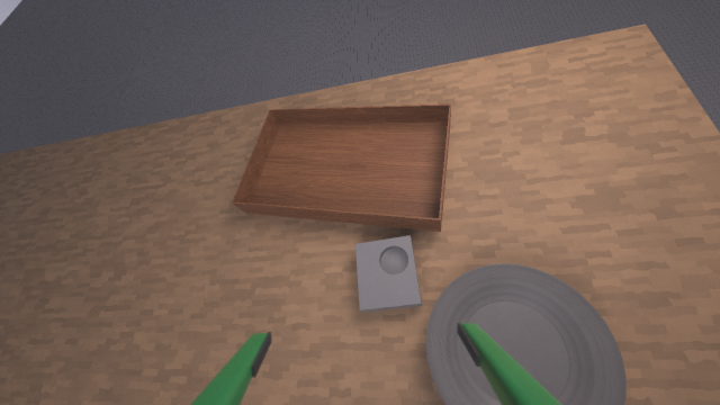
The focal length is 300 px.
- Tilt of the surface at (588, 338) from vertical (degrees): 59
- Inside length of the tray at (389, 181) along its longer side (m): 0.33
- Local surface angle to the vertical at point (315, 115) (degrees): 1
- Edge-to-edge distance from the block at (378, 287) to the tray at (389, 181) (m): 0.02
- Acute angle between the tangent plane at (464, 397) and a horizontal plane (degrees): 30
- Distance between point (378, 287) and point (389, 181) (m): 0.17
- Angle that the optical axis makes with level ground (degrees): 60
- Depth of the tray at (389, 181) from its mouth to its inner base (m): 0.04
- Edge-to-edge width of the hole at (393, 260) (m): 0.04
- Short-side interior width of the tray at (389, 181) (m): 0.19
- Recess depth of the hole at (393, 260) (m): 0.01
